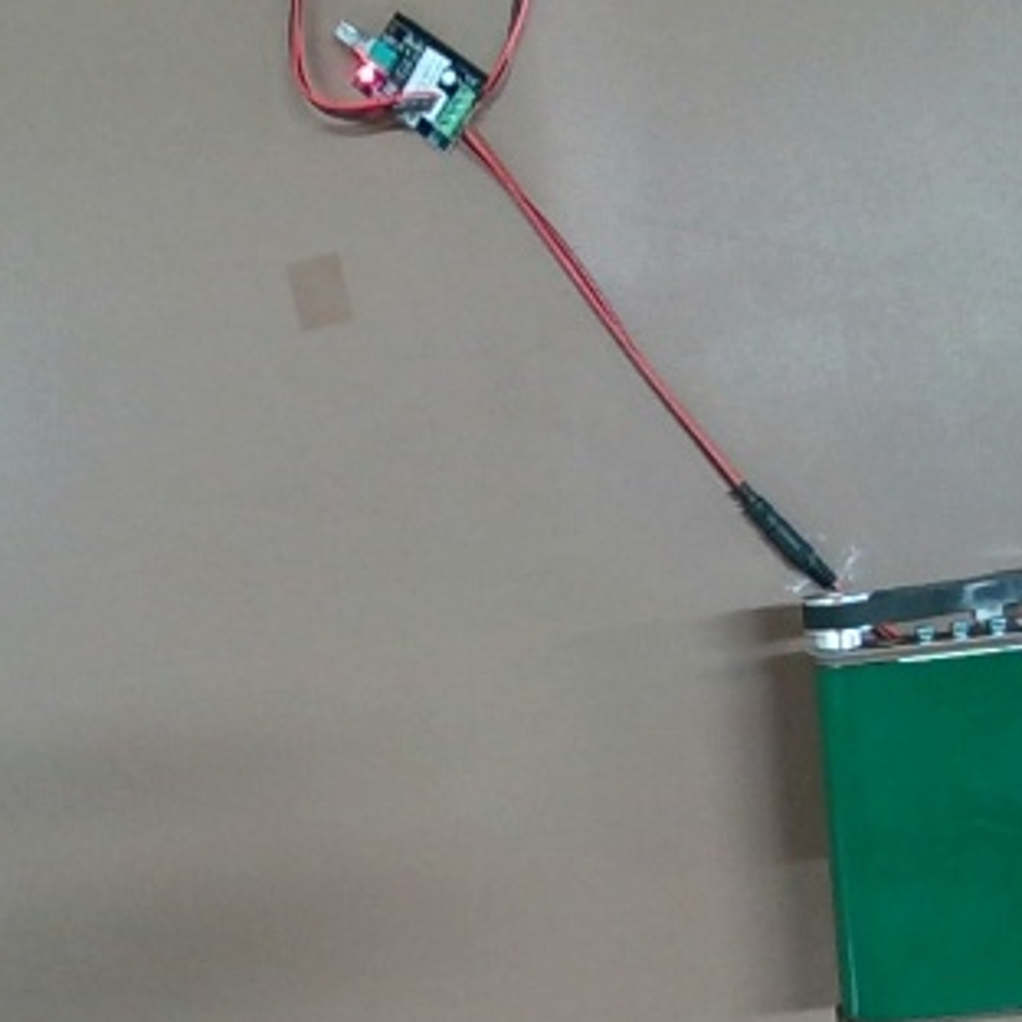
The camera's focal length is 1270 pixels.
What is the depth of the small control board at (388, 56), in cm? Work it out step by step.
True span ≈ 6.5 cm
Edges: (345, 24), (468, 116)
Span in the image = √((468 - 345)² + (116 - 24)²) = 154 px
Depth = focal length × true span / span in the image = 1270 × 6.5 / 154 = 53.6 cm
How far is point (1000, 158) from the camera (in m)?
0.534
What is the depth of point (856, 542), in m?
0.558
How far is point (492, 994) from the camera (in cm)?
59.2
